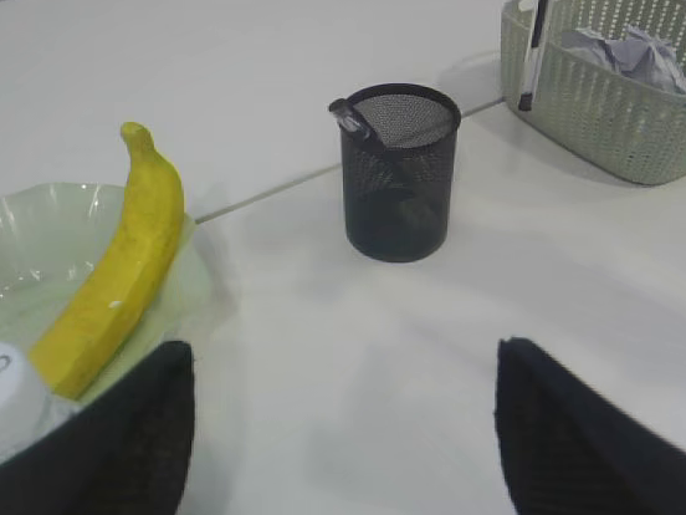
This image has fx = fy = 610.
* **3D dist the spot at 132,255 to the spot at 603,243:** 34 cm
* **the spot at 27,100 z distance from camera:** 63 cm
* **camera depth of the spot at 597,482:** 8 cm
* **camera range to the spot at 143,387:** 10 cm
